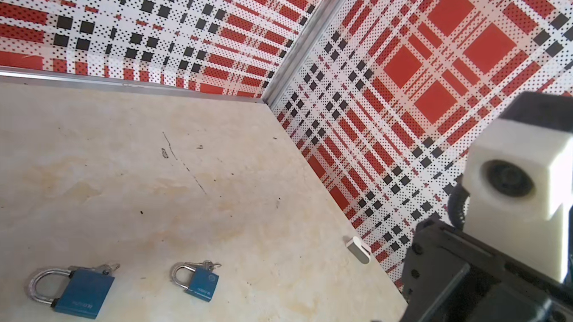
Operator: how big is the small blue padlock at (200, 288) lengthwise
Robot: 6.4 centimetres.
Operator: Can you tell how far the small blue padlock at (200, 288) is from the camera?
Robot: 39.7 centimetres.
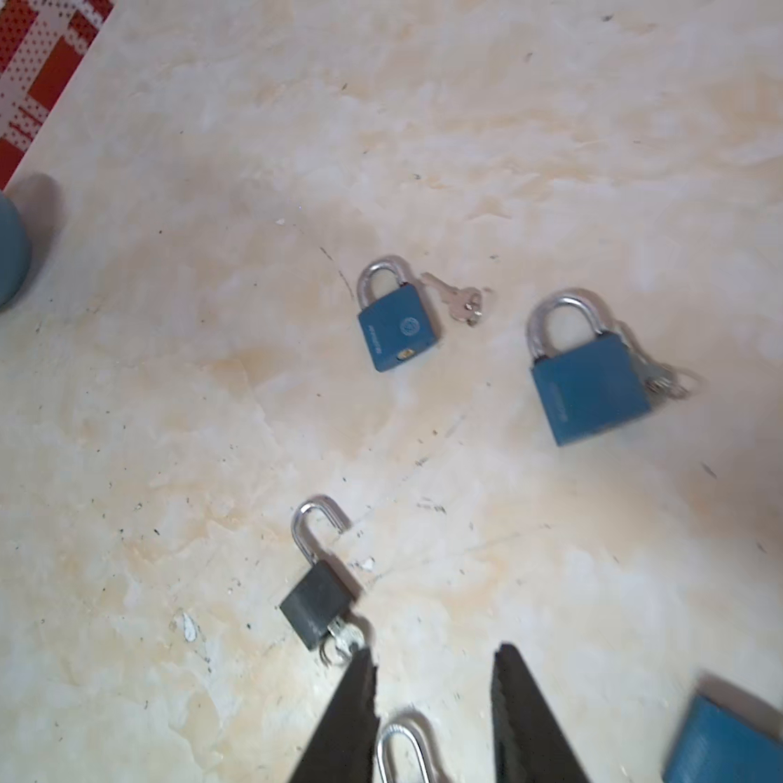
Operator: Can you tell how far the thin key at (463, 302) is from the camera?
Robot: 26.6 centimetres.
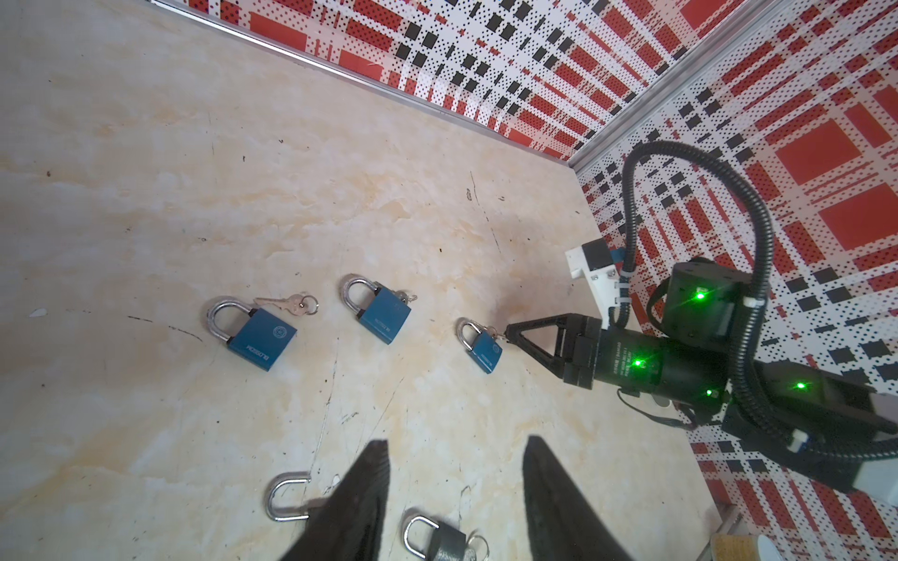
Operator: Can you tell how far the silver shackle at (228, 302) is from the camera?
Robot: 26.1 centimetres.
